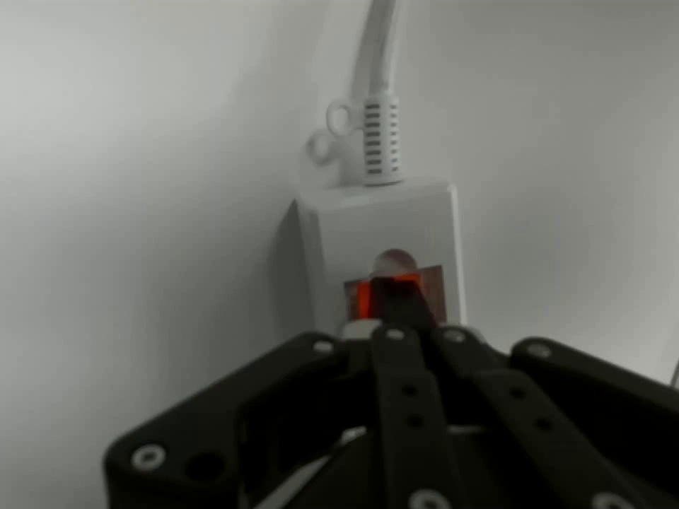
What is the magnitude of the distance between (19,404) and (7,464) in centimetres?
2.6

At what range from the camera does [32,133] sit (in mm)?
172

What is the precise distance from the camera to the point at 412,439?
84mm

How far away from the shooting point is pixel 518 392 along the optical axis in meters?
0.10

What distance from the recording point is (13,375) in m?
0.19

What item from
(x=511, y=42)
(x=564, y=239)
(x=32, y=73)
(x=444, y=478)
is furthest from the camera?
(x=564, y=239)

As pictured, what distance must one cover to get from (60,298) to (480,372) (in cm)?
15.2

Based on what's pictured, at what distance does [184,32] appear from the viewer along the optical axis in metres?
0.18

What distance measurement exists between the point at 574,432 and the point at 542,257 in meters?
0.14

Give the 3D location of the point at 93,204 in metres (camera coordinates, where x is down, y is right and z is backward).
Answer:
(-0.018, -0.088, -0.180)

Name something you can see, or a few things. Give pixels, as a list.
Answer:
- orange-red plastic rocker switch (365, 300)

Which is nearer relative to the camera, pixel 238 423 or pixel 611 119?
pixel 238 423

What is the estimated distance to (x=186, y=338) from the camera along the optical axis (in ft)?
0.65

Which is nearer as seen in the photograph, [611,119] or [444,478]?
[444,478]

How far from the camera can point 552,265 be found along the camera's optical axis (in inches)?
8.66

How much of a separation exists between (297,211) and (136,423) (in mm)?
105

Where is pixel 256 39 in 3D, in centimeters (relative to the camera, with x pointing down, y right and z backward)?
(-7.5, -2.9, -18.1)

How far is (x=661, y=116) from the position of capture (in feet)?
0.71
